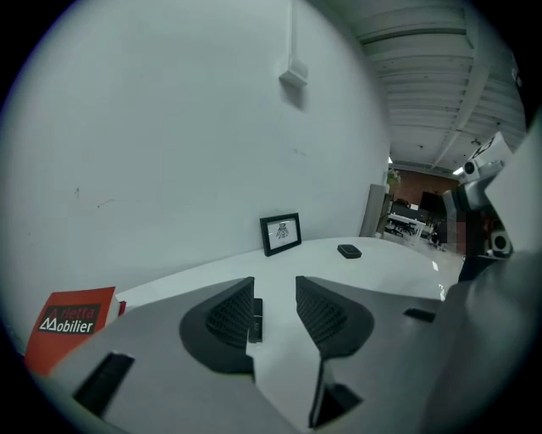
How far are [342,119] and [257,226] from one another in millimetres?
646

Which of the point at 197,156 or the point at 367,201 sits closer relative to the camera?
the point at 197,156

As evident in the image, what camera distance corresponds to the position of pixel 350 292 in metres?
0.060

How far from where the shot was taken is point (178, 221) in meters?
0.247

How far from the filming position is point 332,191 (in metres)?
0.570

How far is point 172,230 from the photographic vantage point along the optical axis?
0.243 meters

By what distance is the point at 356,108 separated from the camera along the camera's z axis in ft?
1.793

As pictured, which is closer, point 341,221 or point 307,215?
point 307,215

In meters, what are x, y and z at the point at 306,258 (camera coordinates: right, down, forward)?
(0.104, 0.126, 0.374)

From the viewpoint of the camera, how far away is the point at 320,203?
536 mm

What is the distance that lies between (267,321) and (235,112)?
1.447 ft

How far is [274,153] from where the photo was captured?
0.343 metres

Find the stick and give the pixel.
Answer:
[255, 319]

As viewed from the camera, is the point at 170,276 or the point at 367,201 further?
the point at 367,201

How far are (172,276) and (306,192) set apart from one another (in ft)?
1.588

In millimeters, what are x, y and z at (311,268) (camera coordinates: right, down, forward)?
(105, 141, 329)

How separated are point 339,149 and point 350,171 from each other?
18.3cm

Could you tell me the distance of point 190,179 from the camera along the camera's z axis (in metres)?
0.242
